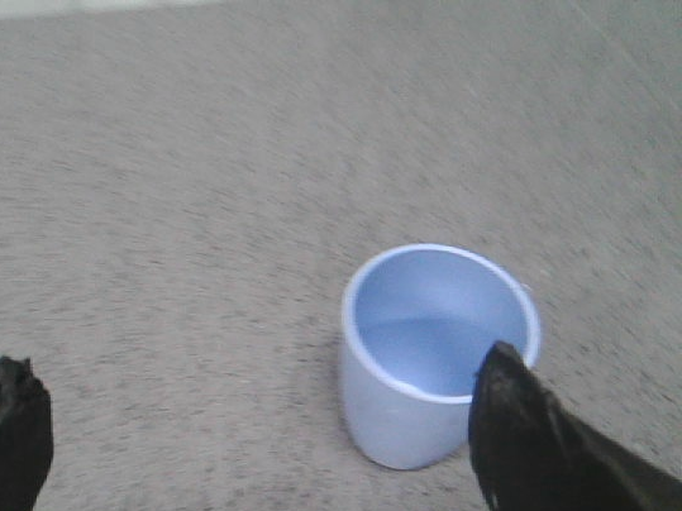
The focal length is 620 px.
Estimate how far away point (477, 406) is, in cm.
10.2
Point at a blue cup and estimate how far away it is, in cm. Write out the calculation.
Position in the image: (427, 309)
Edge pixels: (348, 427), (493, 263)
Apparent size = sqrt((493 - 348)^2 + (427 - 263)^2) = 219 px
Actual size: about 10.6 cm
Distance = focal length * actual size / apparent size = 620 * 10.6 / 219 = 30.0 cm
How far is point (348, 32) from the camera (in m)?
0.584
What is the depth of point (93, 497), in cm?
31.5
